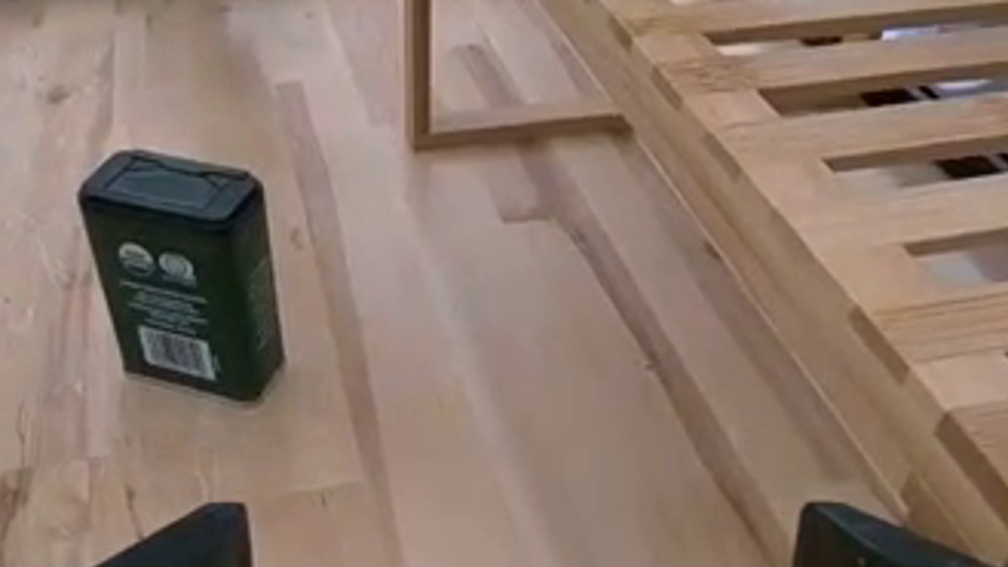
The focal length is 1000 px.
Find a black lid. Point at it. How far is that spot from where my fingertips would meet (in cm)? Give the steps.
Where the fingertips would meet: at (531, 559), depth: about 10.9 cm
Black lid: at (191, 191), depth: about 33.6 cm
Forward = object depth - fingertip depth = 33.6 - 10.9 = 22.7 cm
Right of the fingertips: about -9.3 cm
Down from the fingertips: about -8.5 cm
Straight-line distance = sqrt(forward^2 + right^2 + down^2) = sqrt(22.7^2 + (-9.3)^2 + (-8.5)^2) = 26.0 cm
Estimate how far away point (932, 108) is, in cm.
19.4
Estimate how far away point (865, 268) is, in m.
0.16
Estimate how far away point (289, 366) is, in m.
0.39
